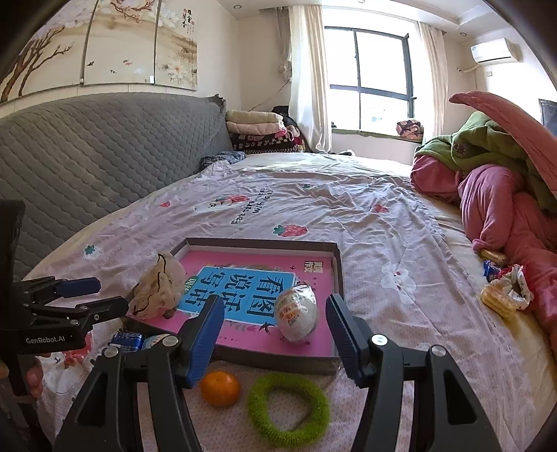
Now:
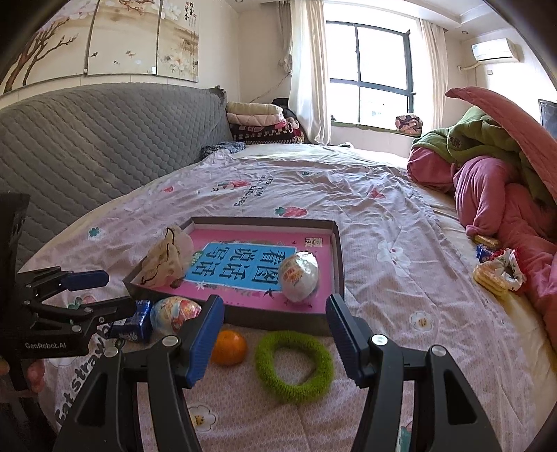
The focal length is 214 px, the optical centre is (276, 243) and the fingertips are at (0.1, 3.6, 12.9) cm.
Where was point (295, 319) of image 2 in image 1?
[291, 359]
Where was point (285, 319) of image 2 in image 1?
[282, 358]
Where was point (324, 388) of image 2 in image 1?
[319, 434]
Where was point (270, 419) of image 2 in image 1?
out of view
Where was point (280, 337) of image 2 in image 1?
[274, 381]
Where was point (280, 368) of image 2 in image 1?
[274, 411]
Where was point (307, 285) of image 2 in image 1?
[304, 324]
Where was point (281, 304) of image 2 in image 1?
[277, 341]
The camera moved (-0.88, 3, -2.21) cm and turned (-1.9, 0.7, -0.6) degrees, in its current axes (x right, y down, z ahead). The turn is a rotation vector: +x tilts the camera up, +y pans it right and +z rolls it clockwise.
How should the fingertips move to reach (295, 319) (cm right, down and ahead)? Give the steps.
Match in image 1: (291, 359)
Lens distortion: too large to triangulate
Depth by eye: about 21.0 cm
Right of the camera: about 1.9 cm
Down from the camera: about 7.8 cm
From the fingertips = (right, down, depth) - fingertips = (1.9, 7.8, 21.0) - (0.1, 3.6, 12.9) = (1.8, 4.2, 8.1) cm
Is that point where the fingertips would close? no
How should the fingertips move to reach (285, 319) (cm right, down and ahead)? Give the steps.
Match in image 1: (282, 358)
Lens distortion: too large to triangulate
Depth by eye: about 21.2 cm
Right of the camera: about 1.0 cm
Down from the camera: about 7.9 cm
From the fingertips = (right, down, depth) - fingertips = (1.0, 7.9, 21.2) - (0.1, 3.6, 12.9) = (0.9, 4.3, 8.3) cm
Is that point where the fingertips would close? no
